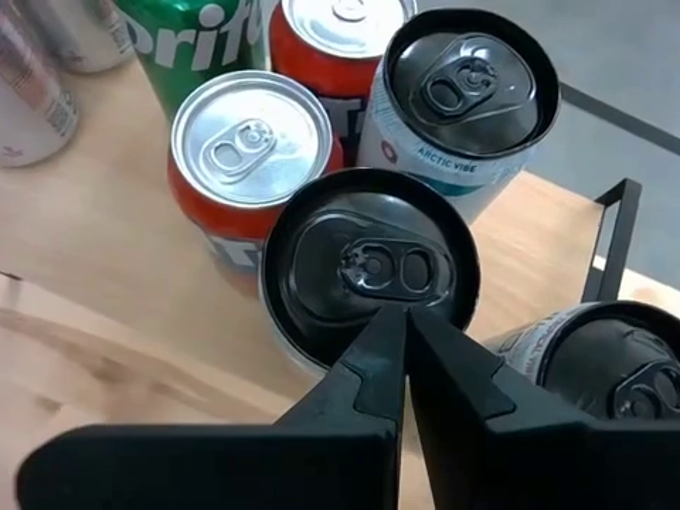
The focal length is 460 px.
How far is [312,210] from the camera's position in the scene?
0.408 ft

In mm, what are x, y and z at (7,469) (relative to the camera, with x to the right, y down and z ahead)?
(-245, 159, 356)

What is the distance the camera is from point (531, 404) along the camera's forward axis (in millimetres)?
61

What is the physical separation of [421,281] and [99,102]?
0.845 feet

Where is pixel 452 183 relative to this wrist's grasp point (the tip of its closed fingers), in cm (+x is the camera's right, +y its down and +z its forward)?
(1.5, -3.8, 2.4)

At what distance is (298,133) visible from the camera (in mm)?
158

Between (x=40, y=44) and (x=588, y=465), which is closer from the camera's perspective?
(x=588, y=465)

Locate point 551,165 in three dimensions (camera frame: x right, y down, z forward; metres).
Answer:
(0.699, -0.297, 1.468)

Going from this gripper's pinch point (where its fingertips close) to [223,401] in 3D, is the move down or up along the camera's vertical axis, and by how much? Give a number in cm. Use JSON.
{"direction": "down", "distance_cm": 10.2}

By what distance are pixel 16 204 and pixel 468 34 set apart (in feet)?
0.85

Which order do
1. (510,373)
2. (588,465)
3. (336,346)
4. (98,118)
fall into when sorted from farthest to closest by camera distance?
1. (98,118)
2. (336,346)
3. (510,373)
4. (588,465)

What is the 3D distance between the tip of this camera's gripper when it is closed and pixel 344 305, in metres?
0.02

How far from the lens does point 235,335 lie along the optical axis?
0.26 meters

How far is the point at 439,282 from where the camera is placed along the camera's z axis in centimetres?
12.0

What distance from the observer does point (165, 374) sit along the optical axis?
385mm

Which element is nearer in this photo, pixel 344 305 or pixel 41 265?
pixel 344 305

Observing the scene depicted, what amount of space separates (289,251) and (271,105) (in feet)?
0.21

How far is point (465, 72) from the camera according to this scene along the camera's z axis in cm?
13.0

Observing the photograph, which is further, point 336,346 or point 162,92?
point 162,92

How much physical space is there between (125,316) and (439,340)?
219 millimetres

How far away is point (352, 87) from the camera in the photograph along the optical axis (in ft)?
0.59

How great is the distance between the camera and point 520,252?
0.941 ft

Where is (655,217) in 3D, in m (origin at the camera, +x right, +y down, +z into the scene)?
(1.038, -0.124, 1.439)

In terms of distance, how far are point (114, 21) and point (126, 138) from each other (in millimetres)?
66

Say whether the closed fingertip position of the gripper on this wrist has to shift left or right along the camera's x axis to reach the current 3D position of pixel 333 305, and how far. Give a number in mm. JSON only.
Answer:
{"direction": "left", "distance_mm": 19}

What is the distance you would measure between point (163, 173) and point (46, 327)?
20.3 centimetres

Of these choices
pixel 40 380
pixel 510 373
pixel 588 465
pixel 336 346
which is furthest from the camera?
pixel 40 380
